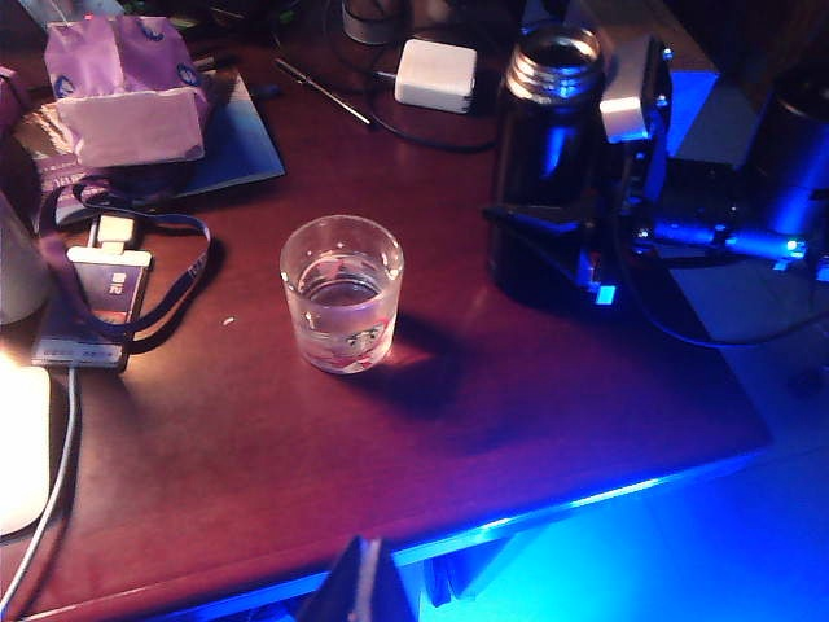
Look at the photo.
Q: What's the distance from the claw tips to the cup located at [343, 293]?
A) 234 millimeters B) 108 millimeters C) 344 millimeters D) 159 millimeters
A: C
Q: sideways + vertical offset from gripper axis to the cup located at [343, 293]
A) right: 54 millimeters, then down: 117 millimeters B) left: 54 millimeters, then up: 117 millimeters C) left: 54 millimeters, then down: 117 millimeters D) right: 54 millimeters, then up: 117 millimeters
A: C
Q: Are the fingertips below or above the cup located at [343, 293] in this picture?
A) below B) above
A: A
